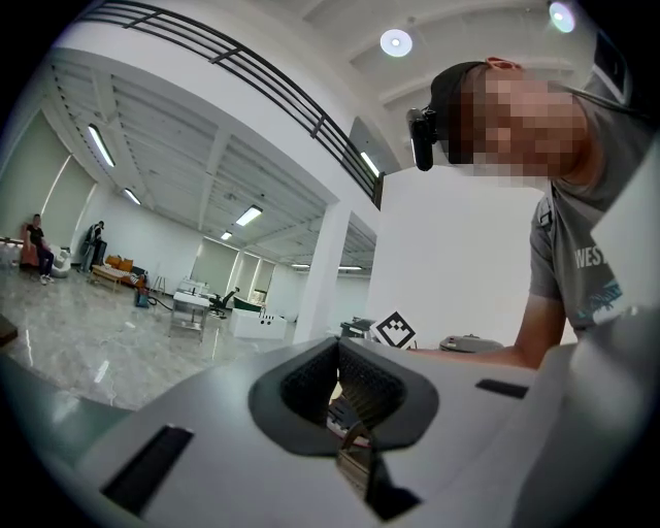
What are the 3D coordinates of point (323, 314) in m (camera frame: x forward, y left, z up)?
(1.566, 0.084, -0.532)

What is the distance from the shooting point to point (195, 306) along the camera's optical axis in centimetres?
236.7

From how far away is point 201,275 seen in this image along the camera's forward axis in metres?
4.618

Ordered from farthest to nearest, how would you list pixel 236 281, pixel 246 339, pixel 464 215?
pixel 236 281 → pixel 246 339 → pixel 464 215

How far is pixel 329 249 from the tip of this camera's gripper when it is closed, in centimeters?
154.8

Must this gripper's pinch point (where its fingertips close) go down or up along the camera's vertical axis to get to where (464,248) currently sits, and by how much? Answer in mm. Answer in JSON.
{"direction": "up", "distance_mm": 233}

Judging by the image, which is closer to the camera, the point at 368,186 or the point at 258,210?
the point at 258,210

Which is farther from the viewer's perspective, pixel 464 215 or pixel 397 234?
pixel 397 234

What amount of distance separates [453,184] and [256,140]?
2.559 metres

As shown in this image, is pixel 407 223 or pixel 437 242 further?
pixel 407 223

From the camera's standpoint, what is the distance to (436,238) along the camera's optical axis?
1817 mm

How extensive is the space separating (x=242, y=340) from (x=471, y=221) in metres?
4.781

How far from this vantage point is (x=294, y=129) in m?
1.249

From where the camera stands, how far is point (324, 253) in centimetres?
165.9

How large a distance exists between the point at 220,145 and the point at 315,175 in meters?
1.108

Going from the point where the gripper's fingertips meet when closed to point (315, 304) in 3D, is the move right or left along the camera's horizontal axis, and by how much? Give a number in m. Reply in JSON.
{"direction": "left", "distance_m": 0.171}

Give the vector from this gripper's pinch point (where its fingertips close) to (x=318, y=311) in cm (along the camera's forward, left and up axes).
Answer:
(140.8, 14.1, -44.1)

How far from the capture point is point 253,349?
2.890m

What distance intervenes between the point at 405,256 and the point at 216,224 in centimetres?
505.3

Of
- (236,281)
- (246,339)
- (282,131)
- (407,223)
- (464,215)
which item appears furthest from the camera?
(236,281)

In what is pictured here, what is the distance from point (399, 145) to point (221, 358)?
6534 millimetres

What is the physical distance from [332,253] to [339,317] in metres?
4.066

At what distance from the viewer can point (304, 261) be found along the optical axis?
5.189 m

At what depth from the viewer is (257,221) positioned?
3.441 metres

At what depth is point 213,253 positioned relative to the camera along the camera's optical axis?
493.4 centimetres

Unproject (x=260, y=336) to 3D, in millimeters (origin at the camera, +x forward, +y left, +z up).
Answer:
(3677, 1873, -1955)

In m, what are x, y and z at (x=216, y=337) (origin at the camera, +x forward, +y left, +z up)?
(2.749, 2.518, -1.641)
